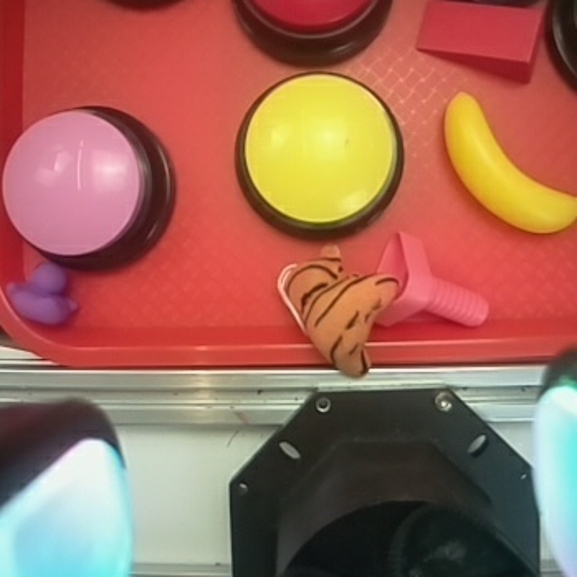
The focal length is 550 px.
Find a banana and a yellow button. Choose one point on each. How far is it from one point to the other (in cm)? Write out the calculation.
Banana: pixel (505, 166), depth ≈ 26.9 cm
Yellow button: pixel (323, 151), depth ≈ 25.5 cm
Gap across the image ≈ 9.0 cm
Depth gap = 26.9 − 25.5 = 1.4 cm
Total distance = √(gap across the image² + depth gap²) = √(9.0² + 1.4²) = 9.1 cm
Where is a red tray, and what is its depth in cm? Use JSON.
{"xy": [2, 166], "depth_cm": 27.8}
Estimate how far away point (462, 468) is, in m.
0.27
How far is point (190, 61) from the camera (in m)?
0.29
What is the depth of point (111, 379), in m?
0.28
